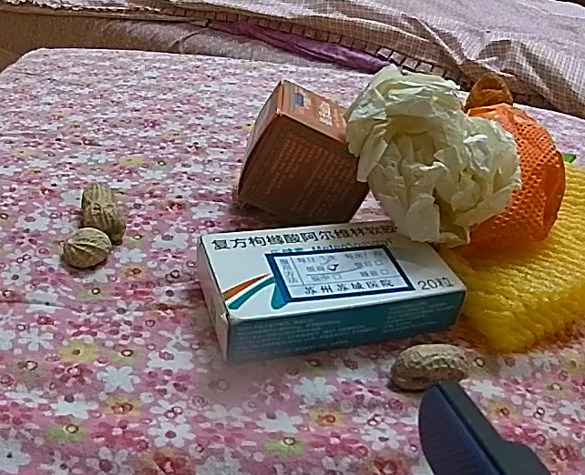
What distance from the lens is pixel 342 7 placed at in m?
0.975

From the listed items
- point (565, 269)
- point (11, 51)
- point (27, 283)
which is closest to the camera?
point (27, 283)

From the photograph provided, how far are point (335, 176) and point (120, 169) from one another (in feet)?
0.372

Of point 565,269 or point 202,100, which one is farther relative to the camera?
point 202,100

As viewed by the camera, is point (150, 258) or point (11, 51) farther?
point (11, 51)

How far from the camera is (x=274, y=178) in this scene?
234 millimetres

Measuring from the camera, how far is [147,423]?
0.495ft

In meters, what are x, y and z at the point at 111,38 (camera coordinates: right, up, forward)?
(-0.379, 0.430, 1.108)

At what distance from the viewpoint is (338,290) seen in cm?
18.6

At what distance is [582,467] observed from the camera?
15.4 centimetres

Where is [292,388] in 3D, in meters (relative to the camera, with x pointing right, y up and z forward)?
(0.001, -0.047, 0.173)

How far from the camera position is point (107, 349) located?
175mm

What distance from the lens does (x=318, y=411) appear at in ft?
0.548

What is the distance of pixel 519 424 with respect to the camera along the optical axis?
0.167 meters

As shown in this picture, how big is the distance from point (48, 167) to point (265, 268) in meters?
0.144

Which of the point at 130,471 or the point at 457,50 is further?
the point at 457,50

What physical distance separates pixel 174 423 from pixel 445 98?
0.491 feet

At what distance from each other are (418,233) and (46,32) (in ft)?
4.198

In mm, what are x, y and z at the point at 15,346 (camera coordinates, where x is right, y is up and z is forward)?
(-90, -37, 166)

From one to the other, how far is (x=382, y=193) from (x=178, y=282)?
84 mm

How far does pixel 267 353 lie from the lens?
179mm

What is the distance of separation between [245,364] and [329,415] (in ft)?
0.106

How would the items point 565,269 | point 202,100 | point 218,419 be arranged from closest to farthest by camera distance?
point 218,419 → point 565,269 → point 202,100
